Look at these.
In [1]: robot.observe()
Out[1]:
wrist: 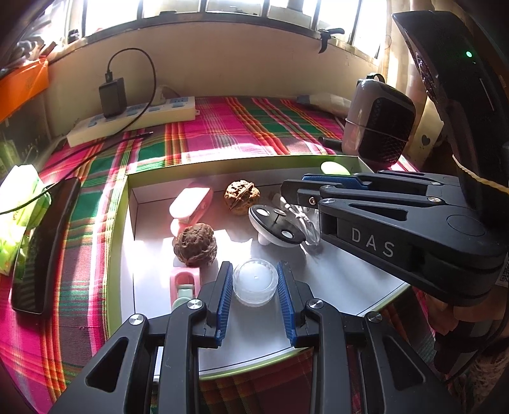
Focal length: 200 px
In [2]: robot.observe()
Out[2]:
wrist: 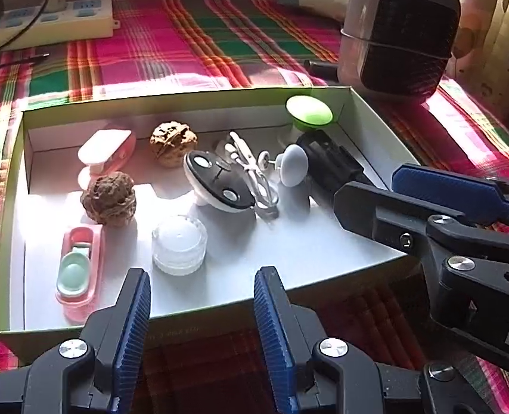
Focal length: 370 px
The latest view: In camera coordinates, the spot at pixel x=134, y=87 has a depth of 0.28 meters.
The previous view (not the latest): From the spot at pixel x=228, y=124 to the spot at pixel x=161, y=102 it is 0.14 meters.
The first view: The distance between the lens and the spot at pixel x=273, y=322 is 0.11 meters.
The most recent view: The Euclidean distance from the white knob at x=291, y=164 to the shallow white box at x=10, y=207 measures 0.16 meters.
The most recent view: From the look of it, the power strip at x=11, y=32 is 0.29 meters from the camera.
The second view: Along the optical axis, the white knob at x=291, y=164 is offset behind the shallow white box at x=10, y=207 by 0.07 meters.
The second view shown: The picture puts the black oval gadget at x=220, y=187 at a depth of 0.20 meters.
